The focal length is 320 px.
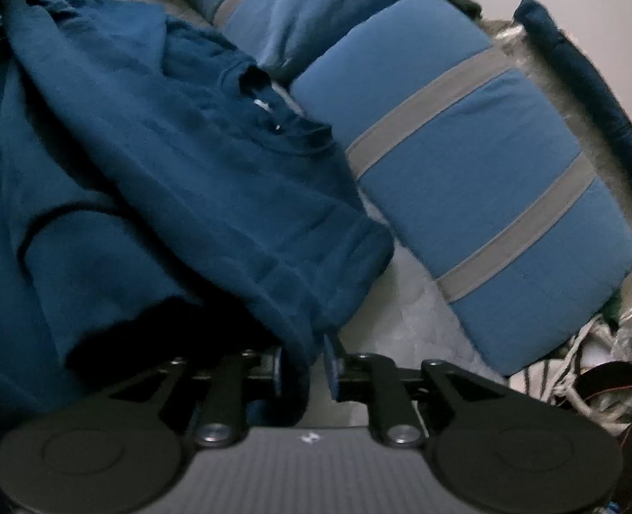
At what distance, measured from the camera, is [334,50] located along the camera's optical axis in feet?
1.382

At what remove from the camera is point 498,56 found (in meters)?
0.354

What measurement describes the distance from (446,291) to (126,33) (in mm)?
503

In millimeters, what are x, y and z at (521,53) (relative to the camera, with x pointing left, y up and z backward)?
(-368, 364, -404)

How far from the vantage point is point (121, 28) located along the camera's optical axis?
235 mm

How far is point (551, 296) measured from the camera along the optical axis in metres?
0.356

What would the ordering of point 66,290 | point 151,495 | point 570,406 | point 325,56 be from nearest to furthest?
point 151,495, point 66,290, point 570,406, point 325,56

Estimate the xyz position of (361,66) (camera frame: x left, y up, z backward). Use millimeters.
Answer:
(-67, 273, -404)

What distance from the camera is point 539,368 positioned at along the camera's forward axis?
0.370 metres

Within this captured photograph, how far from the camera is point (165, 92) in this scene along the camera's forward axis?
204 mm

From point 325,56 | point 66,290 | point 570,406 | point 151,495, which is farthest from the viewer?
point 325,56

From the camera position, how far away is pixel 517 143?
350mm

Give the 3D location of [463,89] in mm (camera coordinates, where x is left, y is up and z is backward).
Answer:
(-201, 227, -362)

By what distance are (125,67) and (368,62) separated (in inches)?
12.94

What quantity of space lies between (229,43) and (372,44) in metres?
0.205

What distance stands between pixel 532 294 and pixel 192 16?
720 millimetres

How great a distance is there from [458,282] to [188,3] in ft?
2.299

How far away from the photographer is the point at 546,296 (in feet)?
1.172

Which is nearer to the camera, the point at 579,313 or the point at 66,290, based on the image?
the point at 66,290

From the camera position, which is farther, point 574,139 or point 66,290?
point 574,139

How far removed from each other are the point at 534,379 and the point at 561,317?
9.7cm

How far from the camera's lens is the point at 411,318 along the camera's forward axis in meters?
0.316

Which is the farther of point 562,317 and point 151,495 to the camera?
point 562,317
